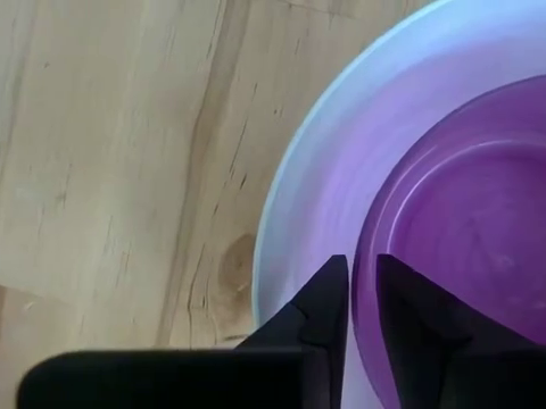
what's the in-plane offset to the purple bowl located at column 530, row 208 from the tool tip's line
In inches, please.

2.5 inches right and 0.3 inches up, roughly.

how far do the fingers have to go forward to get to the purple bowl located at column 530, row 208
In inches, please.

1.1 inches from the fingertips.

